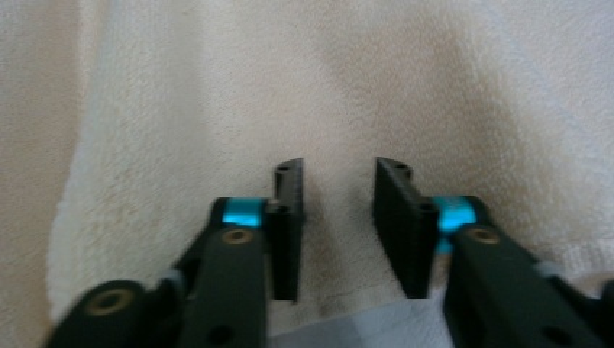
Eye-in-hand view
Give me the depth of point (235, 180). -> 15.7 cm.
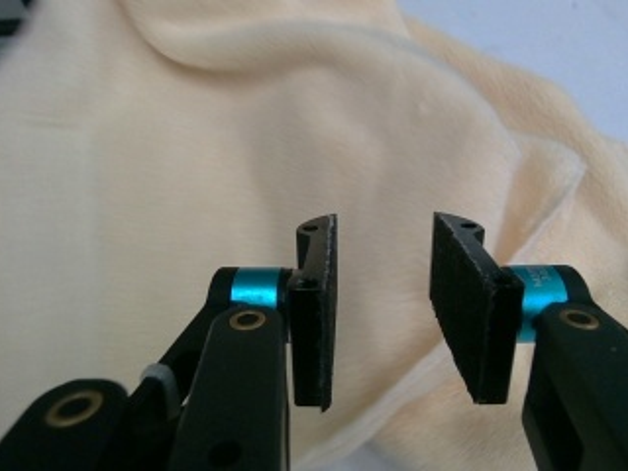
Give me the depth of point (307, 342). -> 8.0 cm.
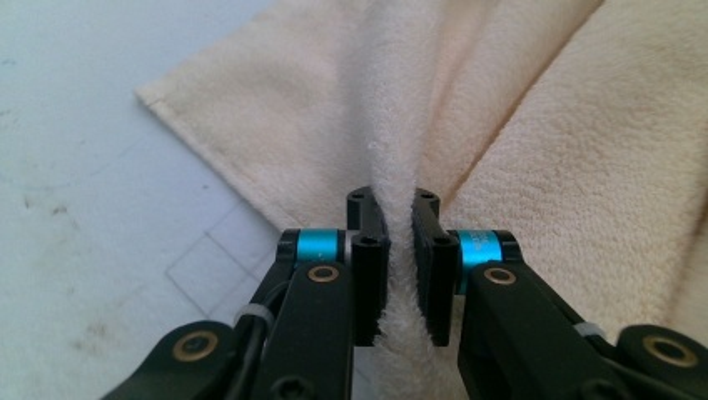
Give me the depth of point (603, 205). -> 11.4 cm.
